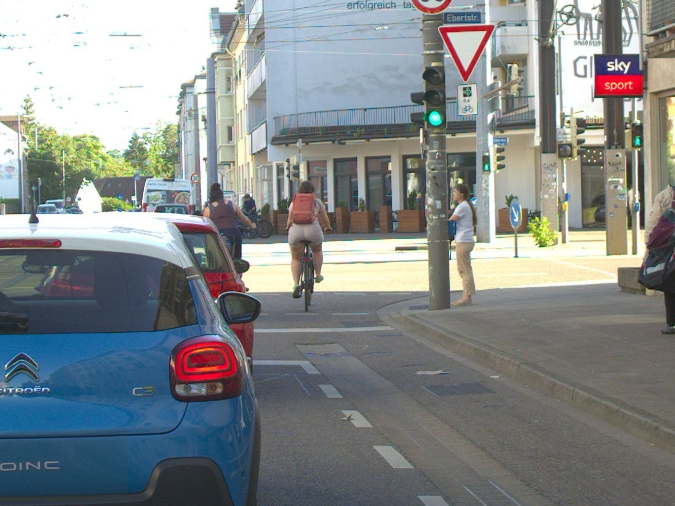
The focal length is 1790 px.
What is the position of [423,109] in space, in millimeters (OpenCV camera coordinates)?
(3577, -5927, 74327)

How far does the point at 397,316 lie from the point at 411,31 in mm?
51398

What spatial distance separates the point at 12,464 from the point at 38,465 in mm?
88

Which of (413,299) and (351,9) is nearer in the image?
(413,299)

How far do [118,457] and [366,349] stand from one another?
1309cm

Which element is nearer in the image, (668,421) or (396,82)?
(668,421)

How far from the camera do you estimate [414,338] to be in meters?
20.3

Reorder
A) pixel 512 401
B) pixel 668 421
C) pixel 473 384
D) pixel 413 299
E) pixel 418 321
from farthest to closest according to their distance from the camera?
pixel 413 299 > pixel 418 321 > pixel 473 384 > pixel 512 401 > pixel 668 421

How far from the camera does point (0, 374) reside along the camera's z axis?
6088 mm

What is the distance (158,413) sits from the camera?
613 cm

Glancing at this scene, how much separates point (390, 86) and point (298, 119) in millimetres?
4016

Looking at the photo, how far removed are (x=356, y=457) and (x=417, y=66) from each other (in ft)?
210

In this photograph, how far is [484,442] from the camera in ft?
38.4

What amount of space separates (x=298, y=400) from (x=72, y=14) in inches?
1024

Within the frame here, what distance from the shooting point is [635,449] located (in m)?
11.0

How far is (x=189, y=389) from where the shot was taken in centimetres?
637

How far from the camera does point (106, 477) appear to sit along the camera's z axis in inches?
235

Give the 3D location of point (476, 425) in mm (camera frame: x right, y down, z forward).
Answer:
(963, 1185, 12473)

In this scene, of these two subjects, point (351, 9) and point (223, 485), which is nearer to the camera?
point (223, 485)

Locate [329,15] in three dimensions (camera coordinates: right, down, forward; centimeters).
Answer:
(-32, -973, 7373)

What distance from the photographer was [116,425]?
20.0 ft

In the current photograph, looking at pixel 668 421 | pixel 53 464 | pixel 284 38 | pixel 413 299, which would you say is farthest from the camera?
pixel 284 38

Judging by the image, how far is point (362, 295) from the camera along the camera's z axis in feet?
90.6
